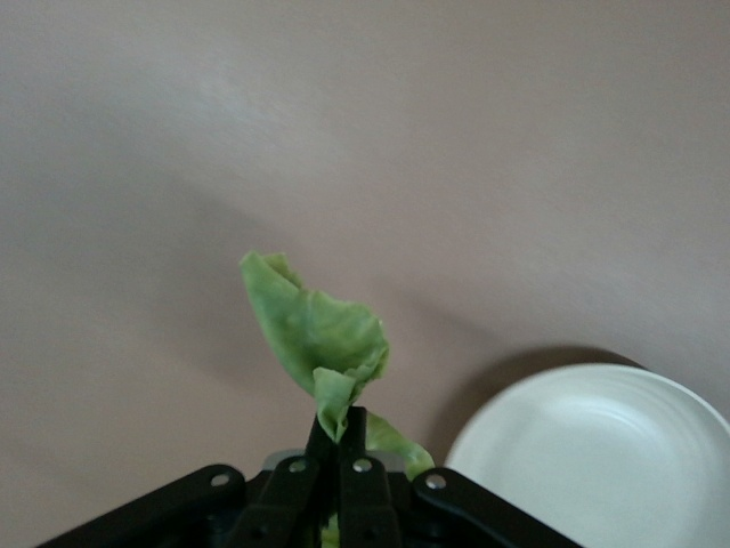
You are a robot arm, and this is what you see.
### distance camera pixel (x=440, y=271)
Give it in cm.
Around 29.8 cm.

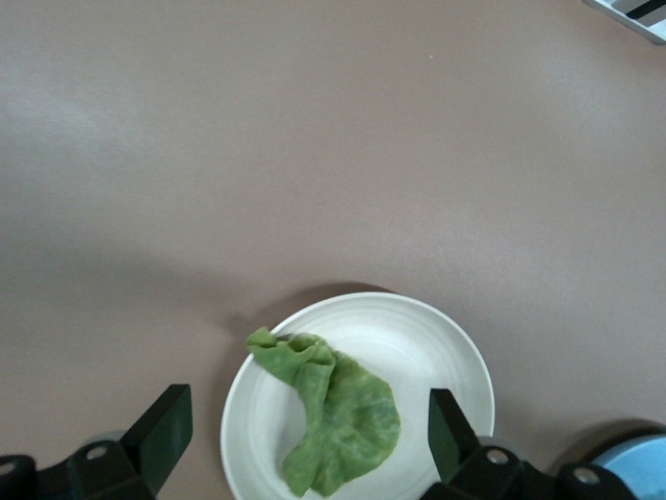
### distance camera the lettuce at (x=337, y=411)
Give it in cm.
Around 29.1 cm.

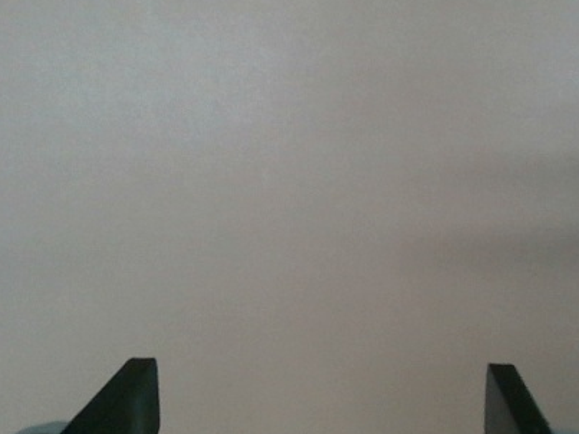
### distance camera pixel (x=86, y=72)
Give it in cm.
Around 61.2 cm.

